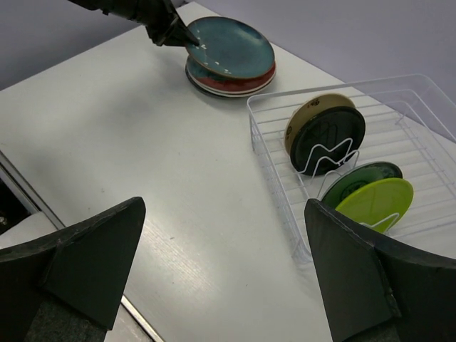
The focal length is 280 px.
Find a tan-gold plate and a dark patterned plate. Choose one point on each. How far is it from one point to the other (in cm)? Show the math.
Tan-gold plate: pixel (311, 114), depth ≈ 48.6 cm
Dark patterned plate: pixel (329, 140), depth ≈ 50.0 cm
Offset in the image plane ≈ 5.7 cm
Depth offset = 50.0 - 48.6 = 1.4 cm
Straight-line distance = sqrt(offset in the image plane^2 + depth offset^2) = sqrt(5.7^2 + 1.4^2) = 5.9 cm
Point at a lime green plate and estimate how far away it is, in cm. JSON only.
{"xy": [374, 203], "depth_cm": 41.8}
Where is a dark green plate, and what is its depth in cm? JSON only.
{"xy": [356, 178], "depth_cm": 42.1}
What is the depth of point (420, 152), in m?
0.618
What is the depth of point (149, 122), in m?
0.609
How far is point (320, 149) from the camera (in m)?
0.507
